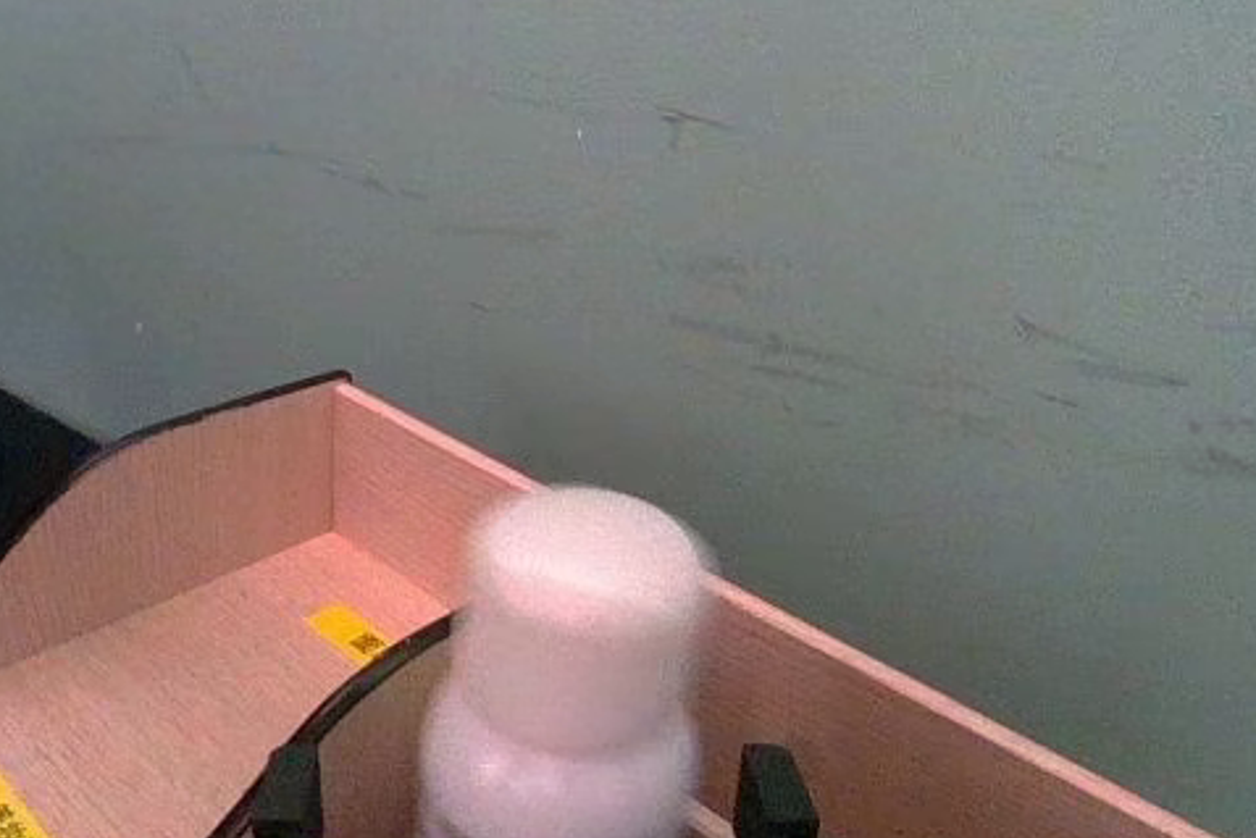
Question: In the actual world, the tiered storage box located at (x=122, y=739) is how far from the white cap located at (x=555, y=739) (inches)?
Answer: Roughly 6.0 in.

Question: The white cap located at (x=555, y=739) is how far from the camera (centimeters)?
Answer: Roughly 14.4 cm.

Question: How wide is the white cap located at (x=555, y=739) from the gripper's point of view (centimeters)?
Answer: Roughly 3.2 cm.

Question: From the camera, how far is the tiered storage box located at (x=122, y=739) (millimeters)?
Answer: Roughly 256 mm.

